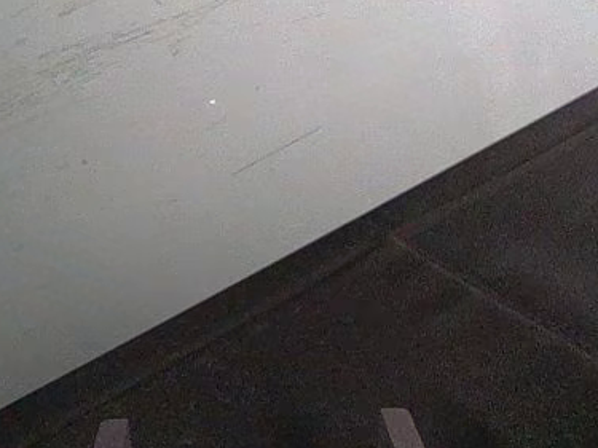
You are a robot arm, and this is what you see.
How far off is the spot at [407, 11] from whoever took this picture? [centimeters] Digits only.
77.5

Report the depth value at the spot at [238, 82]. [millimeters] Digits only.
713

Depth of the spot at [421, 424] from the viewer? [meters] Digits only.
0.313

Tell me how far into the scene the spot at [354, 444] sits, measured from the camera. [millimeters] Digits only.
311

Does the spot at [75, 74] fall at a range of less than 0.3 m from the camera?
nope

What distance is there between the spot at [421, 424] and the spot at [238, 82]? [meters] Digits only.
0.493

